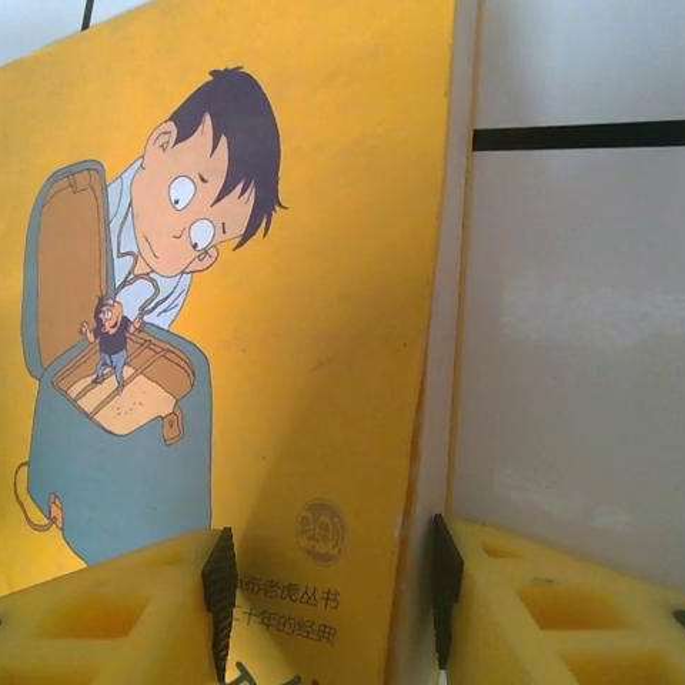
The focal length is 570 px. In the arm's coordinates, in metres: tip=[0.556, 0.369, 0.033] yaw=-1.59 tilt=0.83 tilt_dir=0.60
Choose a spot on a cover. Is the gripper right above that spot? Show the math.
Cover: at (217, 357)
Spot straight below the gripper: (328, 556)
Offset right in the picture ≈ -0.019 m
Offset up in the picture ≈ 0.035 m
Picture right, in the arm's axes = (cos(yaw), sin(yaw)) = (cos(-1.59), sin(-1.59)) = (-0.019, -1.000)
Picture up, in the arm's axes = (-sin(yaw), cos(yaw)) = (1.000, -0.019)
Move = offset right × picture right + offset up × picture up = -0.019 × (-0.019, -1.000) + 0.035 × (1.000, -0.019) = (0.035, 0.018) m
Goal = tip + move = (0.556, 0.369) + (0.035, 0.018) = (0.591, 0.387) m
Distance to move = √(0.035² + 0.018²) = 0.039 m
Lined up (within 0.02 m)? 0.039 ≥ 0.02, so no
